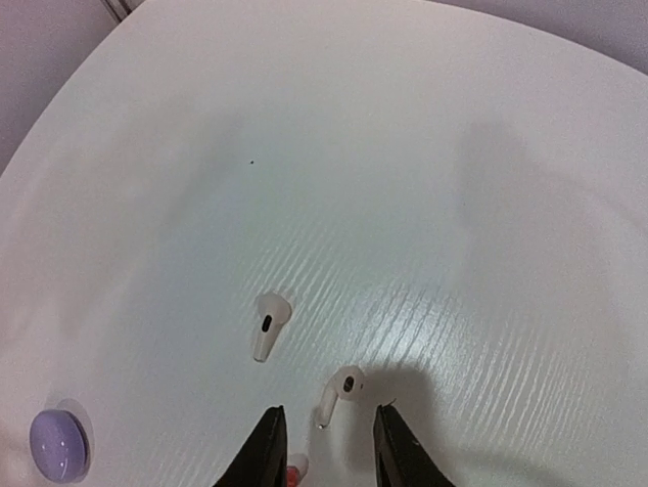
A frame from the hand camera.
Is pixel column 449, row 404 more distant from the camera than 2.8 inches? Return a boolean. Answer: True
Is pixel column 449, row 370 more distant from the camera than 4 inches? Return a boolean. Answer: True
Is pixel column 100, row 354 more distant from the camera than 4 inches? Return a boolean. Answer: True
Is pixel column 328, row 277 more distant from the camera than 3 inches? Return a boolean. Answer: True
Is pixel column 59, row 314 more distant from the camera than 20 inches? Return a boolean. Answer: False
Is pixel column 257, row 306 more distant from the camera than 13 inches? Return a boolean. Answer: False
